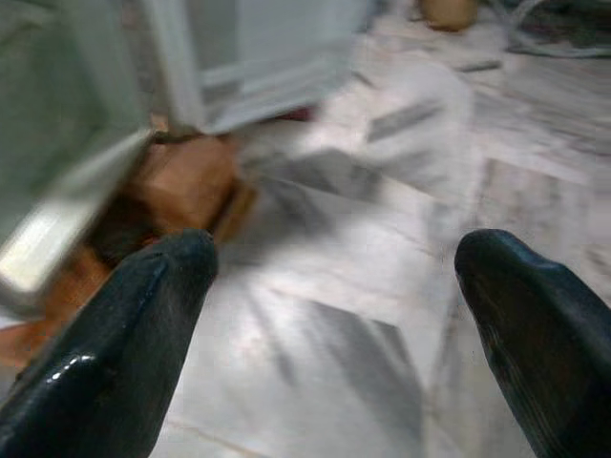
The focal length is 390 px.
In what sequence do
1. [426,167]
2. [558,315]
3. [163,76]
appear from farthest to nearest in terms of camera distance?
1. [426,167]
2. [163,76]
3. [558,315]

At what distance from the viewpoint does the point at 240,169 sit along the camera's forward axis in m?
0.980

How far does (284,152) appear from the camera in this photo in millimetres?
1060

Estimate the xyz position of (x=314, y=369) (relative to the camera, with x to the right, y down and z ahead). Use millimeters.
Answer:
(17, 282, 748)

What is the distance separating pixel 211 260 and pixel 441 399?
774 mm

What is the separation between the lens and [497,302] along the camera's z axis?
83mm

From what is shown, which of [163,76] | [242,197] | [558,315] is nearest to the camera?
[558,315]

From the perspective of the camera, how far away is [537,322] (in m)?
0.069

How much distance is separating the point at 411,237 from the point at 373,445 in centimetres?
46.0

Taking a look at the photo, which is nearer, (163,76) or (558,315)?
(558,315)

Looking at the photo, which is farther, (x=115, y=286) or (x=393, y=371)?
(x=393, y=371)

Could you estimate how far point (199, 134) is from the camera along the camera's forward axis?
0.815 m

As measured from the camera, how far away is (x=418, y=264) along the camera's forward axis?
894 millimetres

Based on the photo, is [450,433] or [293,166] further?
[293,166]

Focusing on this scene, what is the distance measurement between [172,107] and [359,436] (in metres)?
0.701

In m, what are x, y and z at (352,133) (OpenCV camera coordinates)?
(0.138, -0.268, 1.139)

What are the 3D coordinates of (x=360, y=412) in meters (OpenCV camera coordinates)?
(0.101, 0.348, 0.712)

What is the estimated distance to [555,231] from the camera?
0.986m

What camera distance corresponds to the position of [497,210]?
1.009m

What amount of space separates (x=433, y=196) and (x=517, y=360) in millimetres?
991

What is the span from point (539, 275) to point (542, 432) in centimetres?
2.9

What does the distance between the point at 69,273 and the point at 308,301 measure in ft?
1.472

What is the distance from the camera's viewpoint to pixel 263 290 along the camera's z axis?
0.831m
